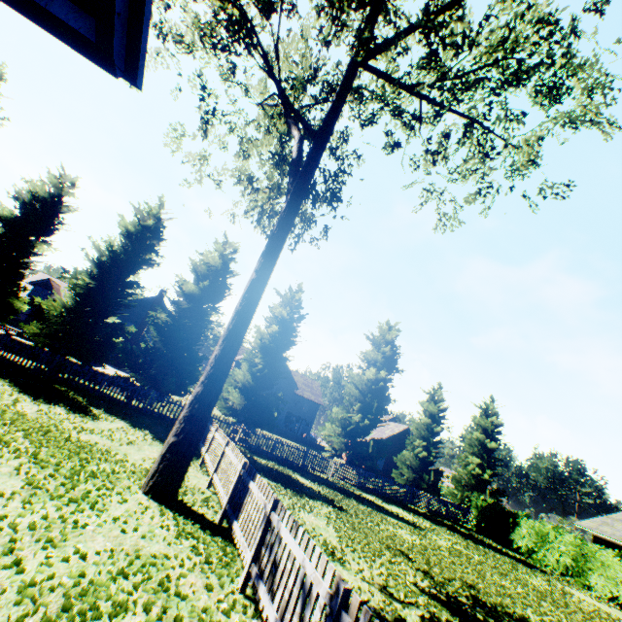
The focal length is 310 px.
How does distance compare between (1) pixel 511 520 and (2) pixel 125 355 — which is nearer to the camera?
(2) pixel 125 355

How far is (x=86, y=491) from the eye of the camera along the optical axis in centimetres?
614

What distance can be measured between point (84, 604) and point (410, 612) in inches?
263

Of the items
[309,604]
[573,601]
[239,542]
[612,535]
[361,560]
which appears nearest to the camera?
[309,604]

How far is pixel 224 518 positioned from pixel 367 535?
6694mm

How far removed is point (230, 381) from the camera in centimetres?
2247

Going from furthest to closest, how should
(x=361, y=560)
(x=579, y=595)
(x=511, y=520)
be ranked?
(x=511, y=520), (x=579, y=595), (x=361, y=560)

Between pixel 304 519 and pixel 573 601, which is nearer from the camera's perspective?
pixel 304 519

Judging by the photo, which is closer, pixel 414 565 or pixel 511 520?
pixel 414 565

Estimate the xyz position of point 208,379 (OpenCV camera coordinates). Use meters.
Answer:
(-2.70, 1.80, 8.18)

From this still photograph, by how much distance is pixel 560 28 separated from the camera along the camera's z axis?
307 inches

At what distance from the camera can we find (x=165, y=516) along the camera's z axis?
659 cm

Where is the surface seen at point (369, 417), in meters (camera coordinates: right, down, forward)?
(4.65, 8.42, 24.61)

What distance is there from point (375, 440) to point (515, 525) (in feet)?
39.7

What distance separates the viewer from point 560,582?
18.0 meters

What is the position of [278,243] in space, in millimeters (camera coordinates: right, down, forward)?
(-982, -2038, 9383)

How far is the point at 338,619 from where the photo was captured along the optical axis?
10.6 feet

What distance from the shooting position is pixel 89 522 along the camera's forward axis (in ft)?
17.3

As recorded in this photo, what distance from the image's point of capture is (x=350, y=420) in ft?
81.8

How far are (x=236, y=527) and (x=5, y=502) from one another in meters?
3.88

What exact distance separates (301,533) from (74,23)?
18.8 feet

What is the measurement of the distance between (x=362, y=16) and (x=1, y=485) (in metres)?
15.9

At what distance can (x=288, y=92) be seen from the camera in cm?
1398
